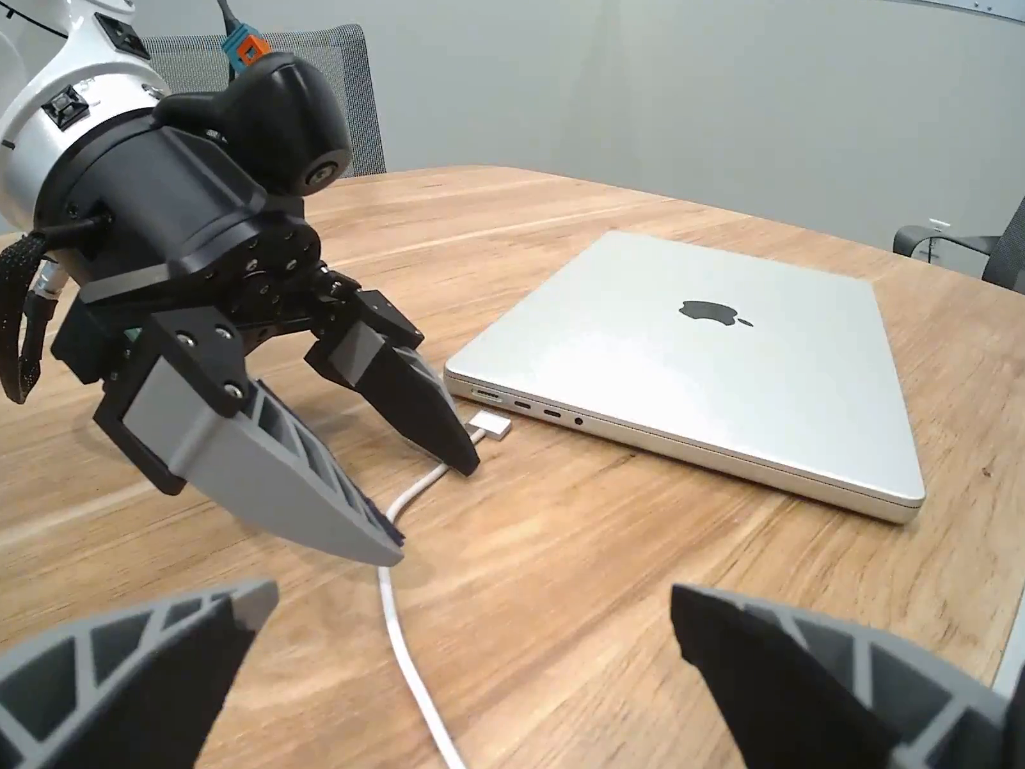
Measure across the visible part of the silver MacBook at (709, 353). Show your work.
Real size: about 21.8 cm
Edges: (524, 300), (905, 409)
Size in the image = sqrt((905 - 524)^2 + (409 - 300)^2) = 396 px
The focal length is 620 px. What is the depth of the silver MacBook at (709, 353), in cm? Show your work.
Depth = focal length * real size / size in the image = 620 * 21.8 / 396 = 34.1 cm
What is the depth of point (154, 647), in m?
0.08
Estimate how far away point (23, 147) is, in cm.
19.0
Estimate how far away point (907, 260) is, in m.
0.60
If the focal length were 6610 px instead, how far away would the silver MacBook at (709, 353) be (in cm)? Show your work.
Depth = focal length * real size / size in the image = 6610 * 21.8 / 396 = 363.9 cm
